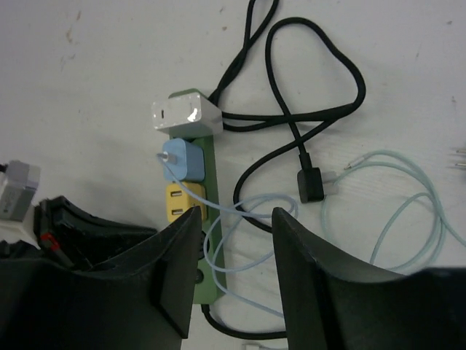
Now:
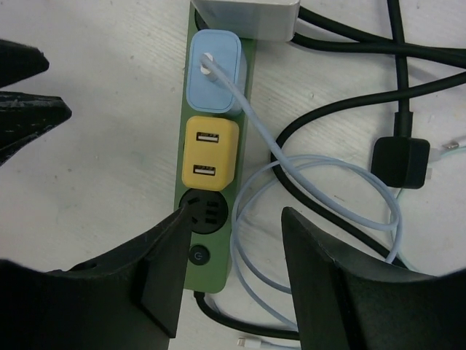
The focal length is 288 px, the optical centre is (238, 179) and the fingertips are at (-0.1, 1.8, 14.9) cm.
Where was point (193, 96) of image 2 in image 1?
[167, 174]
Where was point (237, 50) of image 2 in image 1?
[183, 147]
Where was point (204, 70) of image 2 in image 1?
[165, 160]
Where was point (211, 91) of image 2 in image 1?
[175, 169]
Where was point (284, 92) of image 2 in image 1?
[235, 160]
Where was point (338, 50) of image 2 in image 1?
[256, 129]
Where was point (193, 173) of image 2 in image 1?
[172, 215]
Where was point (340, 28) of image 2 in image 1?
[252, 117]
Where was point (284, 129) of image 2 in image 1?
[238, 181]
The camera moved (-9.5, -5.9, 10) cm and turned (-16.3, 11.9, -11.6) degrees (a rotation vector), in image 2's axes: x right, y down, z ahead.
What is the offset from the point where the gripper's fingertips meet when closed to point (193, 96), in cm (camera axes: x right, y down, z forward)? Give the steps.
Match in image 1: (167, 174)
Lens distortion: small
Corrected for the turn = (167, 174) rotated by (16.3, -11.9, 11.6) degrees = (105, 62)
Shift in x = 105 - 193 = -88 px
Pixels from centre = 105 - 238 = -133 px
Depth = (focal length × move right - pixels from centre × move ahead) / shift = (288 × (-9.5) - (-133) × 10) / (-88) = (-2736 - (-1330)) / (-88) = -1406 / (-88) = 16.0 cm
Right of the camera = (x - centre x) × depth / focal length = (193 - 238) × 16.0 / 288 = -2.5 cm
Down from the camera = (y - centre y) × depth / focal length = (96 - 179) × 16.0 / 288 = -4.6 cm
Offset = (right, down, depth) - fingertips = (-2.5, -4.6, 16.0) - (-0.1, 1.8, 14.9) = (-2.4, -6.4, 1.1) cm
Would closing now pinch that exact spot? no
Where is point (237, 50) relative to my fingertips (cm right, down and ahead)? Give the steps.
Match in image 1: (183, 147)
Lens distortion: small
Corrected for the turn = (183, 147) rotated by (16.3, -11.9, 11.6) degrees = (128, 35)
Shift in x = 128 - 237 = -109 px
Pixels from centre = 128 - 238 = -110 px
Depth = (focal length × move right - pixels from centre × move ahead) / shift = (288 × (-9.5) - (-110) × 10) / (-109) = (-2736 - (-1100)) / (-109) = -1636 / (-109) = 15.0 cm
Right of the camera = (x - centre x) × depth / focal length = (237 - 238) × 15.0 / 288 = -0.1 cm
Down from the camera = (y - centre y) × depth / focal length = (50 - 179) × 15.0 / 288 = -6.7 cm
Offset = (right, down, depth) - fingertips = (-0.1, -6.7, 15.0) - (-0.1, 1.8, 14.9) = (0.0, -8.5, 0.1) cm
Would closing now pinch that exact spot? no
